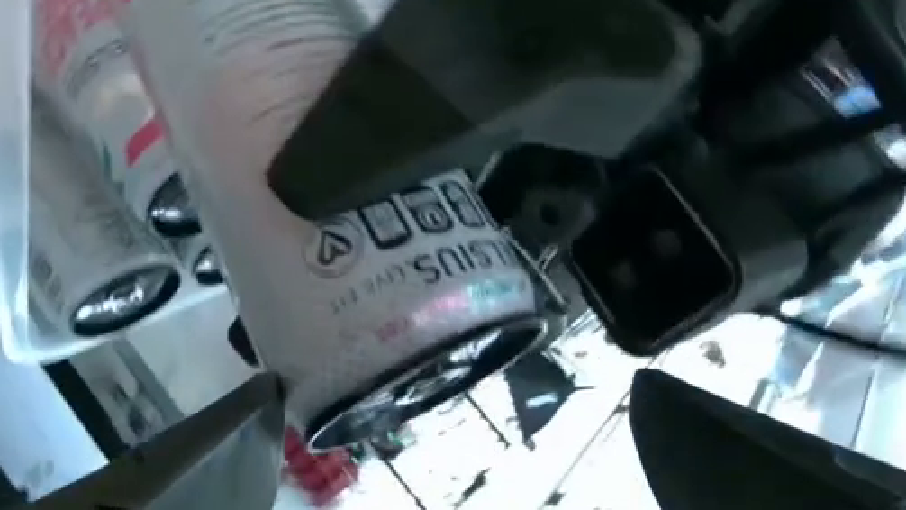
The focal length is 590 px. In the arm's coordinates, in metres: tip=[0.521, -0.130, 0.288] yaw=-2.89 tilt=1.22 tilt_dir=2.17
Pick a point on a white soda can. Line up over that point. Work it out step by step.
White soda can: pixel (101, 262)
Going straight down, the gripper lands at: (264, 200)
Gap right in the image ≈ -0.061 m
Gap up in the image ≈ -0.124 m
Image right, in the arm's axes = (cos(yaw), sin(yaw)) = (cos(-2.89), sin(-2.89)) = (-0.969, -0.249)
Image up, in the arm's axes = (-sin(yaw), cos(yaw)) = (0.249, -0.969)
Move = gap right · image right + gap up · image up = -0.061 · (-0.969, -0.249) + (-0.124) · (0.249, -0.969) = (0.028, 0.135) m
New position = tip + move = (0.521, -0.130) + (0.028, 0.135) = (0.549, 0.005) m
Distance to move = √(0.028² + 0.135²) = 0.138 m
Lined up before moving (within 0.02 m)? 0.138 ≥ 0.02, so no
